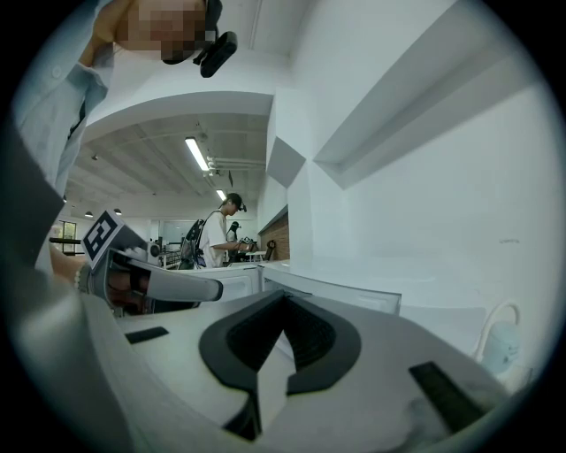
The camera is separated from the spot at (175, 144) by 2.2 m.
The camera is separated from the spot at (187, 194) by 4.4 m.
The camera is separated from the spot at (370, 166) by 0.4 m.
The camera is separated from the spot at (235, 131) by 2.1 m.
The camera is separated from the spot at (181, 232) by 4.2 m.
